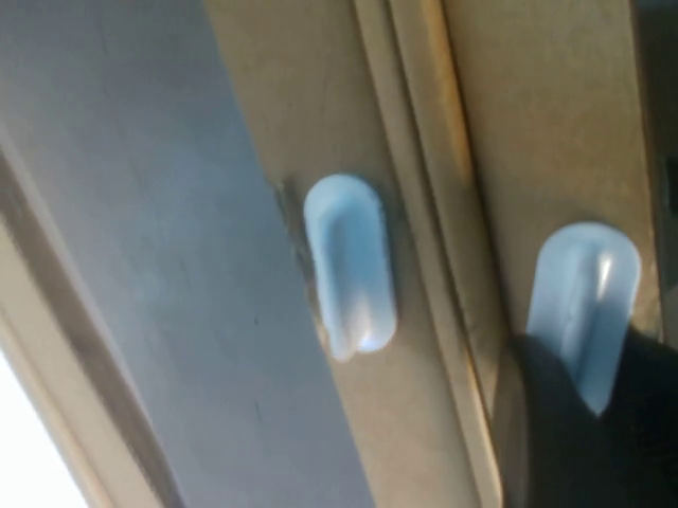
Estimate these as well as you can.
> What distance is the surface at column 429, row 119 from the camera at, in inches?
~3.8 inches
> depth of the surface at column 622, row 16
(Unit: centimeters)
~8.7 centimeters
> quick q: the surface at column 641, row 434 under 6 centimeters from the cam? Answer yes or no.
No
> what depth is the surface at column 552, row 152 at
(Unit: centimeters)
~9.7 centimeters
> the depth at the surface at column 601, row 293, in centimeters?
~9.7 centimeters
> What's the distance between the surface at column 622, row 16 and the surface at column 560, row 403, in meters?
~0.053 meters
